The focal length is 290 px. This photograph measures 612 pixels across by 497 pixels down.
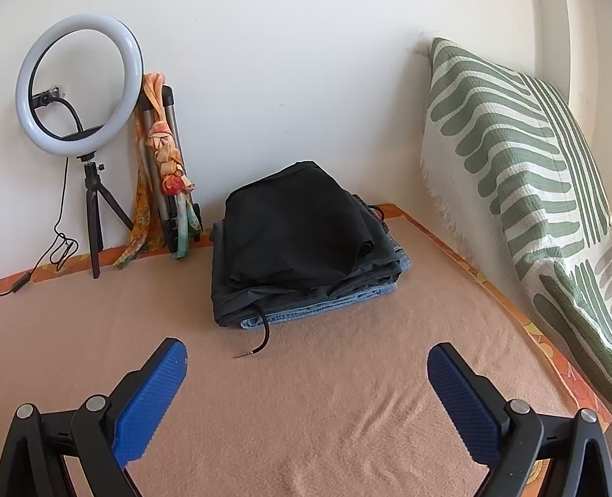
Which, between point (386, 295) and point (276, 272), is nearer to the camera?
point (276, 272)

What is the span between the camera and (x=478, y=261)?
45.6 cm

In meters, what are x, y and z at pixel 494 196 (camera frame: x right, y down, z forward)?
(0.343, -0.097, 0.444)

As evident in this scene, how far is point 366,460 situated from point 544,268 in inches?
14.72

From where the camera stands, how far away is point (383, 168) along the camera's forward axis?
633mm

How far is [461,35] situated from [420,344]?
728 millimetres

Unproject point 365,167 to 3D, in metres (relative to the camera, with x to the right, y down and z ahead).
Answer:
(0.132, -0.181, 0.619)

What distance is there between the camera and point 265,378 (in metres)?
0.277

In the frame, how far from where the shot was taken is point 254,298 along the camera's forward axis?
31.6 centimetres

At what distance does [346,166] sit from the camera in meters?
0.606

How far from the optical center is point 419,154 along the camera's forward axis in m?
0.642

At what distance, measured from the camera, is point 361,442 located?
21.1 cm

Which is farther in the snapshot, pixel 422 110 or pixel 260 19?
pixel 422 110

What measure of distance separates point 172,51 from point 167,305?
0.440 m

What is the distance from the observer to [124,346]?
0.305 m

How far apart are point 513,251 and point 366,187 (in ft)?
1.165

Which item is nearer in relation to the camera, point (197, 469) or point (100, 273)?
point (197, 469)

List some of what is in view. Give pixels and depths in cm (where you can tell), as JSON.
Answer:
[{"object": "black drawstring", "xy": [267, 332], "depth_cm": 30.5}, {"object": "orange scarf", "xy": [167, 170], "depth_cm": 40.9}, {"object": "green-and-white striped cushion", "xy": [516, 151], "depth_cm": 39.6}, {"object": "ring light", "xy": [79, 85]}, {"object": "peach blanket", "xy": [304, 434], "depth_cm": 22.1}]
